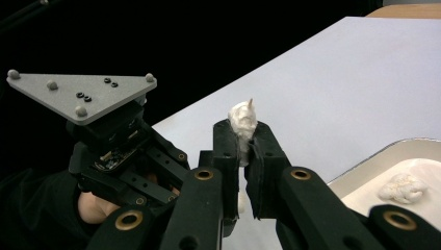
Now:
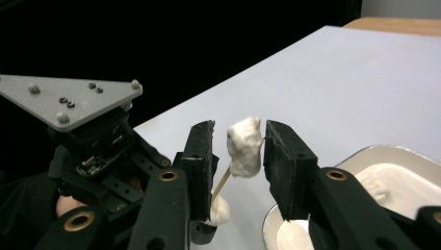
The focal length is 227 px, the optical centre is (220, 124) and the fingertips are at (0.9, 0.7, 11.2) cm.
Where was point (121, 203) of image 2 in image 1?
[139, 197]
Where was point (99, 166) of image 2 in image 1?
[116, 161]
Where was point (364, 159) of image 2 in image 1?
[395, 154]
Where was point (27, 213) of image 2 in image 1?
[51, 208]
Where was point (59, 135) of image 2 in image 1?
[78, 130]
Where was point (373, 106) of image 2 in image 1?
[404, 98]
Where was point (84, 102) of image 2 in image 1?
[101, 96]
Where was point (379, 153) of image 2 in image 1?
[412, 148]
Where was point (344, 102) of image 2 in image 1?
[371, 94]
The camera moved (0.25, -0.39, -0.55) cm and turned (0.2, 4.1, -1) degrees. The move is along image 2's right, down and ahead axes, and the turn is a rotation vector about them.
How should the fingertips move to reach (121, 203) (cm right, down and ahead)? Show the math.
In image 1: (139, 197)
Lens distortion: small
With the camera's turn undone = (139, 197) rotated by (-0.2, -4.1, 1) degrees = (119, 198)
Disparity in y = 198 - 203 = -5 px, too small to triangulate
Estimated depth ~ 16.3 cm
Right of the camera = (x - centre x) * depth / focal length = (121 - 220) * 16.3 / 227 = -7.1 cm
Down from the camera = (y - centre y) * depth / focal length = (203 - 124) * 16.3 / 227 = 5.7 cm
From the fingertips = (right, down, depth) - fingertips = (-7.1, 5.7, 16.3) - (0.9, 0.7, 11.2) = (-8.0, 5.0, 5.1) cm
Between the fingers? no
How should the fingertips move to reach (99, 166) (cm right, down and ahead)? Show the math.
In image 1: (116, 161)
Lens distortion: small
With the camera's turn undone = (116, 161) rotated by (-0.2, -4.1, 1) degrees = (95, 161)
Disparity in y = 161 - 166 = -5 px, too small to triangulate
Estimated depth ~ 17.4 cm
Right of the camera = (x - centre x) * depth / focal length = (99 - 220) * 17.4 / 227 = -9.3 cm
Down from the camera = (y - centre y) * depth / focal length = (166 - 124) * 17.4 / 227 = 3.2 cm
From the fingertips = (right, down, depth) - fingertips = (-9.3, 3.2, 17.4) - (0.9, 0.7, 11.2) = (-10.2, 2.5, 6.2) cm
Between the fingers? no
